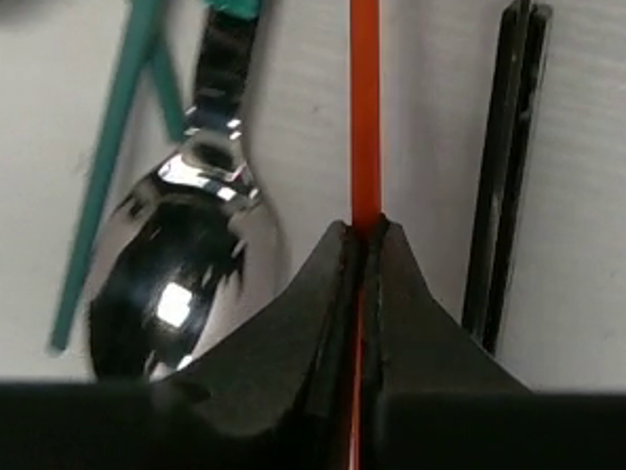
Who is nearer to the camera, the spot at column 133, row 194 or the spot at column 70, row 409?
the spot at column 70, row 409
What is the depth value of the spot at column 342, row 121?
approx. 6.9 in
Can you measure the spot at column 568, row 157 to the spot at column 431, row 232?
approx. 1.4 in
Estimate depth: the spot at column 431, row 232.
approx. 7.1 in
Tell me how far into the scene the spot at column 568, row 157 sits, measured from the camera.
approx. 6.5 in
